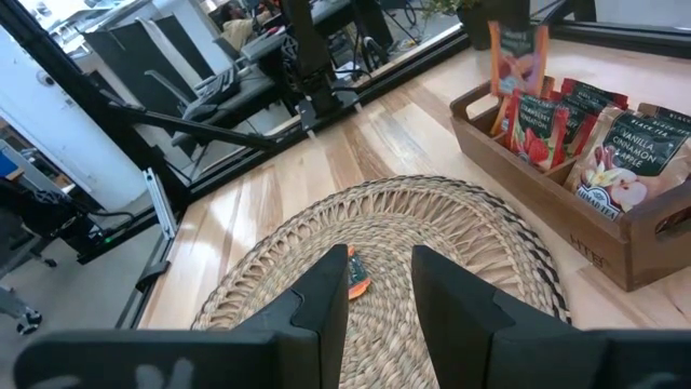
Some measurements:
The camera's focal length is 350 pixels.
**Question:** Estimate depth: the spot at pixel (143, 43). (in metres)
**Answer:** About 3.256 metres

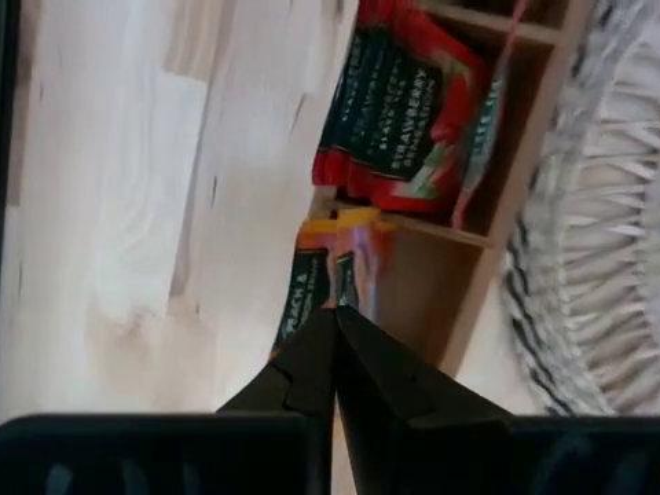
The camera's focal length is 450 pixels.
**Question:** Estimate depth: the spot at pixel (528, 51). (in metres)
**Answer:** About 0.166 metres

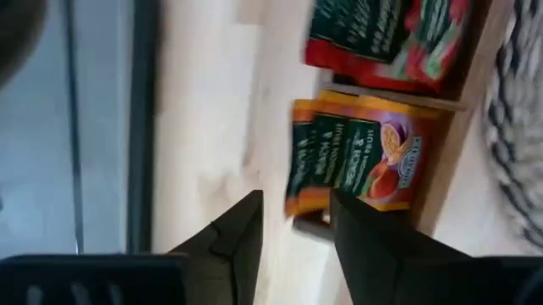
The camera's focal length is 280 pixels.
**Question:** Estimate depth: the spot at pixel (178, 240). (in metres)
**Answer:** About 0.279 metres

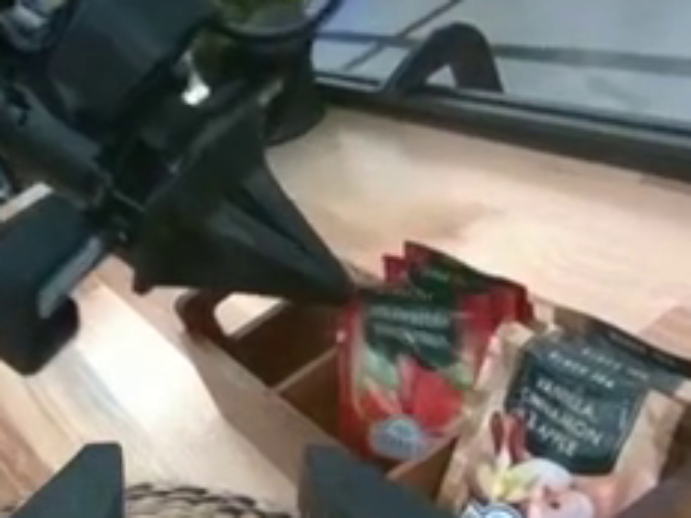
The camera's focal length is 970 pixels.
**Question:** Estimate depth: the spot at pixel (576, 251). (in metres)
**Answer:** About 0.472 metres

